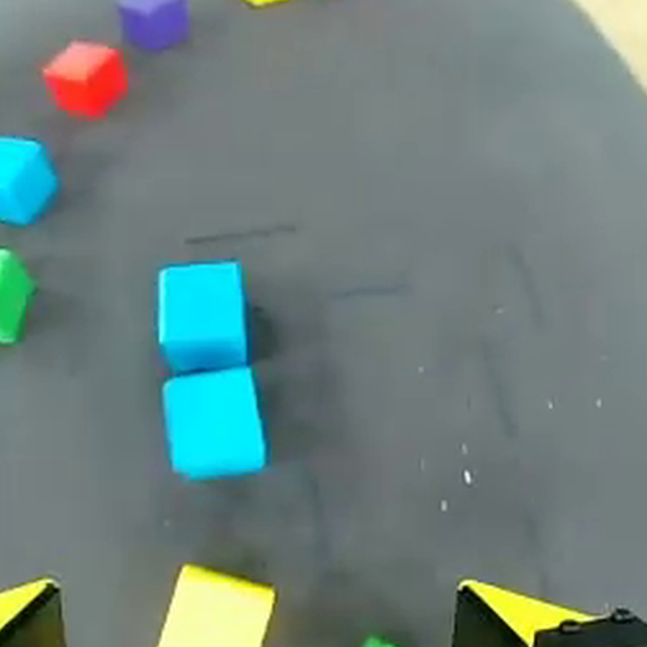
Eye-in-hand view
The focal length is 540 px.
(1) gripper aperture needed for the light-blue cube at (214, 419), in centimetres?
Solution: 3.0 cm.
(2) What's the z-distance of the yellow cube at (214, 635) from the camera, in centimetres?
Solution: 15.4 cm.
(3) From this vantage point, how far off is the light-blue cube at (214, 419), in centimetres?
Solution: 17.6 cm.
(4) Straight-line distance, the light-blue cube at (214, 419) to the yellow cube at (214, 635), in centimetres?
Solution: 6.9 cm.
